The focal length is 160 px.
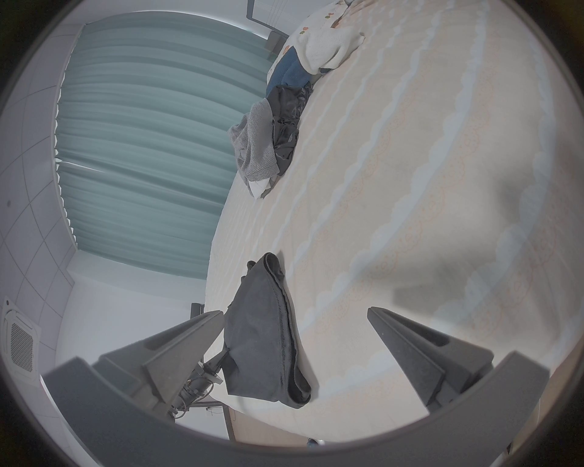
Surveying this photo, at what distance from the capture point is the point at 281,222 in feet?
0.92

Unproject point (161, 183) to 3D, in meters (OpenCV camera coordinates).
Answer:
(-1.376, -0.537, 1.320)

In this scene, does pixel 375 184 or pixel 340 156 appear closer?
pixel 375 184

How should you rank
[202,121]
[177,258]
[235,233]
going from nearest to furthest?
[235,233], [202,121], [177,258]

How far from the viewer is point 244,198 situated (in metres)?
0.63

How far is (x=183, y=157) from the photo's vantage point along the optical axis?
1245 millimetres

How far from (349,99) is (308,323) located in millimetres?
310

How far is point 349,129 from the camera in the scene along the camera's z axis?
0.572ft

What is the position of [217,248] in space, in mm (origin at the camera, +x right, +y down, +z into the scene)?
(-521, 102, 1041)

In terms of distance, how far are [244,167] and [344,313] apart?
1.066 ft

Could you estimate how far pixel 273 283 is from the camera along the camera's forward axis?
22.2 cm

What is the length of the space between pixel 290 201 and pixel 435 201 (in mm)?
213

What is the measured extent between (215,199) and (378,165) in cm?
180.9

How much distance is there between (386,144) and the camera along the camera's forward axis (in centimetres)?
12.6

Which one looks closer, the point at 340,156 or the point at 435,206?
the point at 435,206

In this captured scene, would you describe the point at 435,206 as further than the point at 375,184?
No

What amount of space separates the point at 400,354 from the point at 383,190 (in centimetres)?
12.1

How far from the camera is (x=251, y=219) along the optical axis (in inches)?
17.63

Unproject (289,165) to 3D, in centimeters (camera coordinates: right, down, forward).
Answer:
(-0.6, -14.1, 30.9)

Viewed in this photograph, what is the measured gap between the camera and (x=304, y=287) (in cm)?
18.6

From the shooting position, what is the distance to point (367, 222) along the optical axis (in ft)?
0.43

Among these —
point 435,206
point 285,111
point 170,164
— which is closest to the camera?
point 435,206

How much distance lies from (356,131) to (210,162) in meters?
1.59
